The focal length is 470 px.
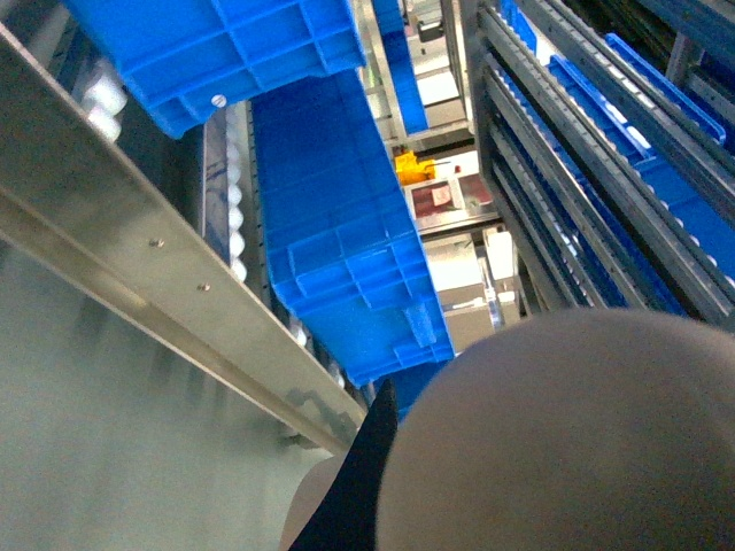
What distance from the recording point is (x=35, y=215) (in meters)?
0.27

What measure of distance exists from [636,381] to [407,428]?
35 millimetres

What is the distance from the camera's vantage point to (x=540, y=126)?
1124 millimetres

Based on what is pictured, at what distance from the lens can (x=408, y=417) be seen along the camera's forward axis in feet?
0.26

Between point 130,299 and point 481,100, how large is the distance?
1.21 meters

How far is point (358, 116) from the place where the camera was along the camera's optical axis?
63.1 centimetres

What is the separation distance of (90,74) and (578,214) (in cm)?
91.4

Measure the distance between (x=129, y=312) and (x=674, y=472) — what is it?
0.35 meters

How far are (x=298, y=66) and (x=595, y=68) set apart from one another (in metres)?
0.57

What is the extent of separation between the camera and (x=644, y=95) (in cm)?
67.5

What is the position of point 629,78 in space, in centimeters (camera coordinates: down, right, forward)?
(-31.6, 37.8, 69.1)

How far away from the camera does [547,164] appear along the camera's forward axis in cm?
106.9

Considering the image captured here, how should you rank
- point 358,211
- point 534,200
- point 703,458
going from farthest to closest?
point 534,200, point 358,211, point 703,458

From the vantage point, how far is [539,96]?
981 millimetres

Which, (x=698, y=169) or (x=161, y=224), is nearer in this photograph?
(x=161, y=224)

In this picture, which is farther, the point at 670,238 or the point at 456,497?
the point at 670,238

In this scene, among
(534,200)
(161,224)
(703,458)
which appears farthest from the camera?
(534,200)

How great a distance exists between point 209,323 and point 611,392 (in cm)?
37.7

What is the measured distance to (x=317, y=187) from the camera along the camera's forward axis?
0.55 m

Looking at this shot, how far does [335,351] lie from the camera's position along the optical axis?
62.0cm

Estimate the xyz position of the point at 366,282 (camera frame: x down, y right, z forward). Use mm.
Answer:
(-4, -14, 516)

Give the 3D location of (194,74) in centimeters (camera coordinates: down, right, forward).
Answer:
(-16.0, -13.9, 34.3)

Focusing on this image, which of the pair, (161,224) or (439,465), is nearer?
(439,465)
